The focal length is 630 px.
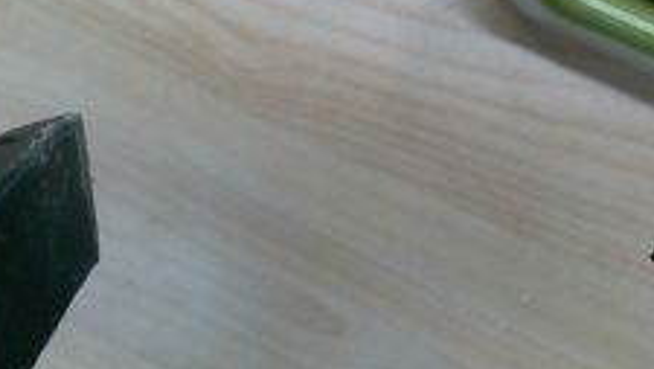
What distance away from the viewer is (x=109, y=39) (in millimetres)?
171

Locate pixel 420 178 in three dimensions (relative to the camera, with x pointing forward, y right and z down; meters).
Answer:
(0.180, 0.026, -0.002)

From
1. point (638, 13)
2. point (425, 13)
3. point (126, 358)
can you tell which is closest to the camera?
point (638, 13)

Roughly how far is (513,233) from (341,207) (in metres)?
0.050

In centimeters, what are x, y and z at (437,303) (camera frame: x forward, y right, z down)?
(19.0, 3.3, 3.5)

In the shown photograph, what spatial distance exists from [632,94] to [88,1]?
15.2cm

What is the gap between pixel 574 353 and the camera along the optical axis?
0.193 metres

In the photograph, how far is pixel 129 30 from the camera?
0.170m

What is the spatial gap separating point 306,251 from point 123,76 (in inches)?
2.80

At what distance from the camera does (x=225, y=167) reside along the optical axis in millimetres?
179

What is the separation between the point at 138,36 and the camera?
170 millimetres

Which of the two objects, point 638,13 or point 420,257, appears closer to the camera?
point 638,13

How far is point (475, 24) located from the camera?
16.8 cm

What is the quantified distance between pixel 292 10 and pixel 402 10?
30 millimetres

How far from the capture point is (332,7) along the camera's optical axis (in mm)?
167

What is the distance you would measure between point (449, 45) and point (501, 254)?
0.063 m

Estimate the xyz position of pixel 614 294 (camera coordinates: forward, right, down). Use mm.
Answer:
(188, 85, 32)

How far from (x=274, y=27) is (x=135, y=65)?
0.040 m

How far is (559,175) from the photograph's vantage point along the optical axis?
0.588ft

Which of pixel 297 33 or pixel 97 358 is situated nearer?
pixel 297 33

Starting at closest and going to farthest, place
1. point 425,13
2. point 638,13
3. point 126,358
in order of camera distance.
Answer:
1. point 638,13
2. point 425,13
3. point 126,358

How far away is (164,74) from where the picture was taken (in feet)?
0.567

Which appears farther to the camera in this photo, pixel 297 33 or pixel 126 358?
pixel 126 358
